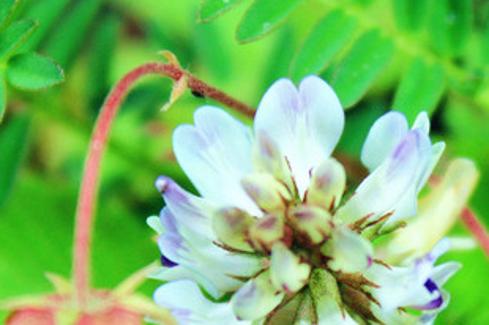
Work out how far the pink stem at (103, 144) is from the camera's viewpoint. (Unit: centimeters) 9.3 cm
